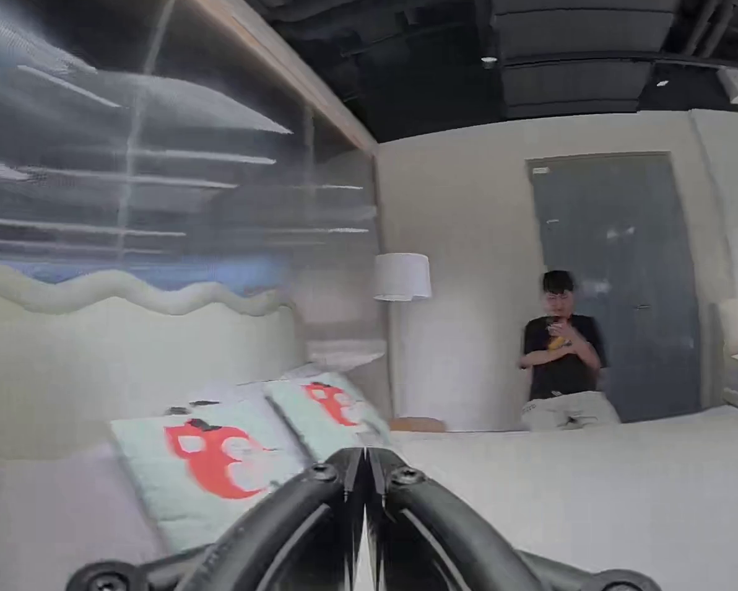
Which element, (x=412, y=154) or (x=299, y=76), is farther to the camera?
(x=412, y=154)

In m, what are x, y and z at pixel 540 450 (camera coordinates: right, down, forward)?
(0.595, 0.535, 1.054)

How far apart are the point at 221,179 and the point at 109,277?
2.333ft

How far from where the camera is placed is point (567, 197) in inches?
106.04

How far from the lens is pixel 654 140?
7.754ft

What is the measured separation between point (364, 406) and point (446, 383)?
185.6 centimetres

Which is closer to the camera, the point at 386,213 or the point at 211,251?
the point at 211,251

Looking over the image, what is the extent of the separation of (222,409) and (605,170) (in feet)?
10.988

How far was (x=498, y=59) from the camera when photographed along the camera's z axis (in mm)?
2127

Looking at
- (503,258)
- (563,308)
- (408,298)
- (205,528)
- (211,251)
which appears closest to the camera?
(205,528)

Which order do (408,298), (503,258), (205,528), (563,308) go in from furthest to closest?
(503,258) → (408,298) → (563,308) → (205,528)

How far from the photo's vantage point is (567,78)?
7.287 ft

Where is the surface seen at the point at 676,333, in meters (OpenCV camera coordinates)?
(2.627, 0.308, 2.245)

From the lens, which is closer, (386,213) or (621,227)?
(621,227)

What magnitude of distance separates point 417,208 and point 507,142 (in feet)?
3.484

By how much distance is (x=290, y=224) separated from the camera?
73.07 inches

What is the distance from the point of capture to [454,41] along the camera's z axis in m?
2.986

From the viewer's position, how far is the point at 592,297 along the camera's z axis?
8.434 ft

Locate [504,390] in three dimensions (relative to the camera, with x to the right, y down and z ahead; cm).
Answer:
(113.4, 79.1, 273.0)

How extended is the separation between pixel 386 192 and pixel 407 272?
50.97 inches

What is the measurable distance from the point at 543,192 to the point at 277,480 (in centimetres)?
302.4

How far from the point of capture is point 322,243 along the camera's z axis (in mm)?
2188

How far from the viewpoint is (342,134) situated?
8.957ft
